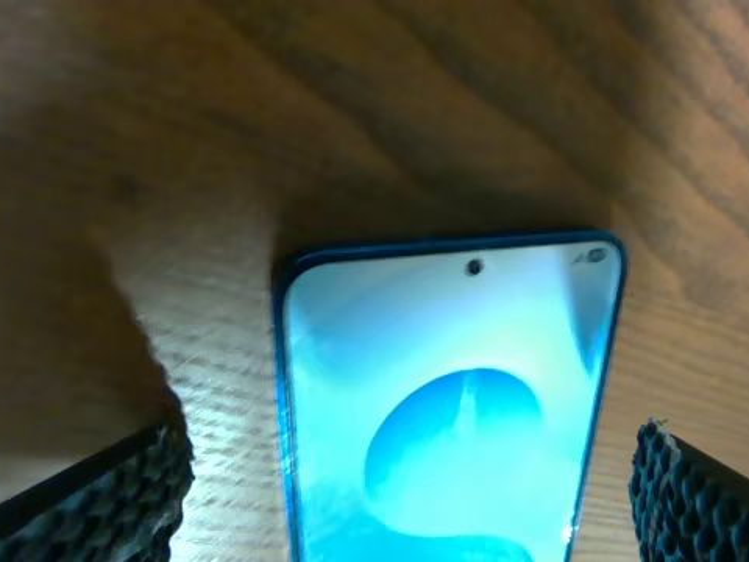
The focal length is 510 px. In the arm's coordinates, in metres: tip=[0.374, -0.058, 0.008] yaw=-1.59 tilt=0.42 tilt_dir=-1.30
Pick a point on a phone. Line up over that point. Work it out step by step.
Phone: pixel (443, 336)
Spot straight below the gripper: (390, 431)
Gap right in the picture ≈ 0.011 m
Gap up in the picture ≈ 0.020 m
Picture right, in the arm's axes = (cos(yaw), sin(yaw)) = (cos(-1.59), sin(-1.59)) = (-0.019, -1.000)
Picture up, in the arm's axes = (-sin(yaw), cos(yaw)) = (1.000, -0.019)
Move = gap right * picture right + gap up * picture up = 0.011 * (-0.019, -1.000) + 0.020 * (1.000, -0.019) = (0.020, -0.011) m
Goal = tip + move = (0.374, -0.058) + (0.020, -0.011) = (0.394, -0.069) m
Length of the move = sqrt(0.020^2 + (-0.011)^2) = 0.023 m
Lined up to begin with (within 0.02 m)? 0.023 >= 0.02, so no
